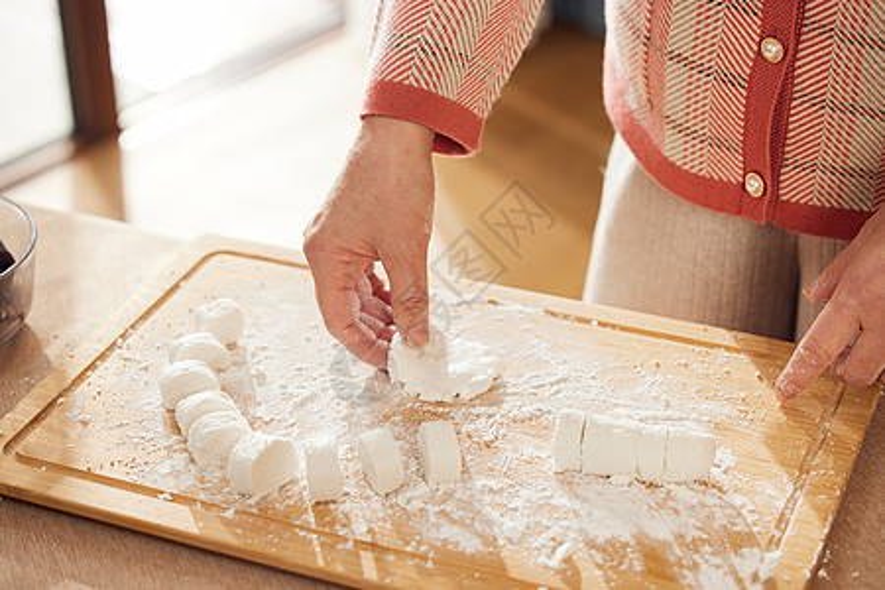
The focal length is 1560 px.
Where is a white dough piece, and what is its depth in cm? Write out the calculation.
Pixel: (443, 368)
Edges: (388, 362), (496, 372)
Size in pixels = √((496 − 388)² + (372 − 362)²) = 108 px
True size ≈ 6.3 cm
Depth = focal length × true size / size in pixels = 1560 × 6.3 / 108 = 91.0 cm
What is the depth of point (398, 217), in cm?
84.6
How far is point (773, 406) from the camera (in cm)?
90.4
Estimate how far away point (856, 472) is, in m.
0.88
